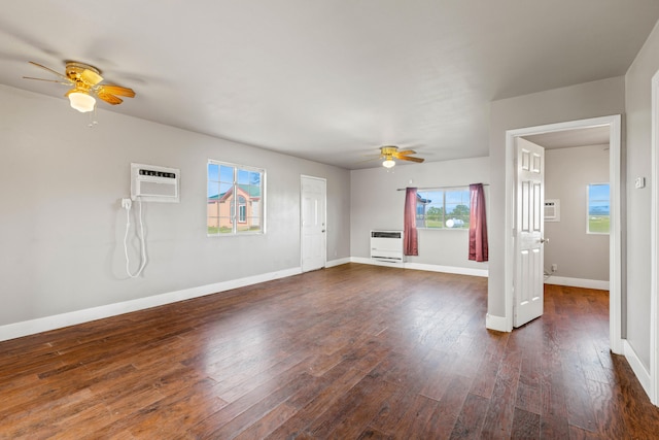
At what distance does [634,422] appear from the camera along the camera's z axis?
1.83 m

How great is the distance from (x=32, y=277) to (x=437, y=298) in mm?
5210

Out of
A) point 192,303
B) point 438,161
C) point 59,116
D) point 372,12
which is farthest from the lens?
point 438,161

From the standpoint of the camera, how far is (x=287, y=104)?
3.55 metres

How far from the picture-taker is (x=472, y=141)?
5.21 metres

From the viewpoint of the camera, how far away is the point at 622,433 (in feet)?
5.71

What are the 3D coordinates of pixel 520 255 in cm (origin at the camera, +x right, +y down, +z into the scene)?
(221, 40, 342)

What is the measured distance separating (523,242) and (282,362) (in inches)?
119

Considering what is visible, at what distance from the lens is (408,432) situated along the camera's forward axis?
68.7 inches

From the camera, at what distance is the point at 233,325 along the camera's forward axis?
3.48 metres

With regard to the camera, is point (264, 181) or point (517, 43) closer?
point (517, 43)

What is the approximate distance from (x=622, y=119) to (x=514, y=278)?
1.83 m

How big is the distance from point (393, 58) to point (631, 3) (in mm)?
1493

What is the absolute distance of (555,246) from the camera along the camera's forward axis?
18.3 feet

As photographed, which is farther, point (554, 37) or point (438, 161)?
point (438, 161)

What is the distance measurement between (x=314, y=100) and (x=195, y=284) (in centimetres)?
336

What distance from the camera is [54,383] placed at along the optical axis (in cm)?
228

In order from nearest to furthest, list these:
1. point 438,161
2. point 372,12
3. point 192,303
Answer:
point 372,12 < point 192,303 < point 438,161

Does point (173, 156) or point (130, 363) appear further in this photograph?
point (173, 156)

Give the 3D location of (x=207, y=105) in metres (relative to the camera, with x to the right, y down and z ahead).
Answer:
(-1.47, -1.38, 3.57)

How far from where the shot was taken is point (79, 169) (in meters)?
3.56

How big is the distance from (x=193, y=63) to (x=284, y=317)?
292 centimetres

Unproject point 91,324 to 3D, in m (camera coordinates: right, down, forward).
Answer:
(-2.84, 1.24, 3.53)
